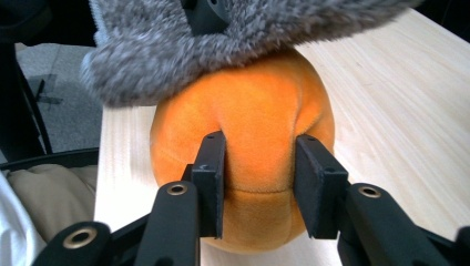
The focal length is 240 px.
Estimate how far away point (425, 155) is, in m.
0.251
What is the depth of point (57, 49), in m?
1.378
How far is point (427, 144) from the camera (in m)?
0.262
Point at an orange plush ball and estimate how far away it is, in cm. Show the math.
Location: (244, 161)
Endpoints: (221, 70), (274, 247)
Size in pixels = sqrt((274 - 221)^2 + (247 - 70)^2) = 185 px
True size ≈ 7.6 cm
Distance = focal length * true size / size in pixels = 240 * 7.6 / 185 = 9.9 cm
